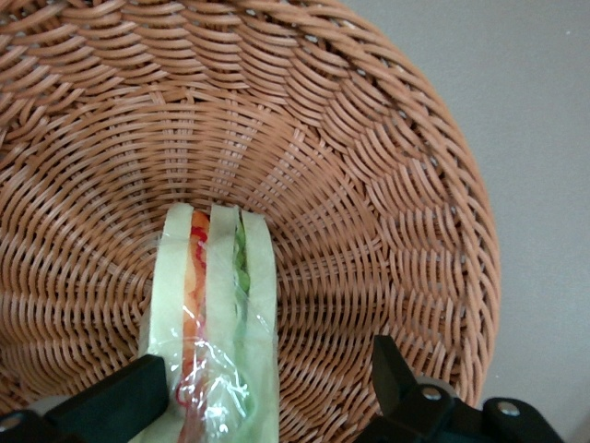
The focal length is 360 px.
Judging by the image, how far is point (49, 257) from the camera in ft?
0.599

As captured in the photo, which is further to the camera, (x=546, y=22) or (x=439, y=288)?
(x=546, y=22)

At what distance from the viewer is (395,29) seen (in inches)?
7.45

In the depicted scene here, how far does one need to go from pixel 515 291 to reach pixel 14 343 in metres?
0.286

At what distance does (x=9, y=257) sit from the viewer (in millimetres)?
181

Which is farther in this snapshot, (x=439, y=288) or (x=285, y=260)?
(x=285, y=260)

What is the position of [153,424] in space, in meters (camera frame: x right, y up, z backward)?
(-0.051, -0.070, -0.125)

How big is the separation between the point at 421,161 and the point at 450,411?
0.097 meters

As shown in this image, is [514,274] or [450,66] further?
[514,274]

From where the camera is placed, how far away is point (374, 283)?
19.8 cm

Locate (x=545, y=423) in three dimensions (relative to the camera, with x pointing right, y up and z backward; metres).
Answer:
(0.064, -0.051, -0.092)

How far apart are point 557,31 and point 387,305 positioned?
0.178 meters

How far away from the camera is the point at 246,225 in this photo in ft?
0.537

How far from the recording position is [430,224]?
0.543 feet

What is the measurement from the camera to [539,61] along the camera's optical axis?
0.653 feet

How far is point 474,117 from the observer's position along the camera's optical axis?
0.652 ft

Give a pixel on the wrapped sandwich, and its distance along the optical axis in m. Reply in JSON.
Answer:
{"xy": [217, 314], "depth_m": 0.137}

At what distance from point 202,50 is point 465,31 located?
0.141 m
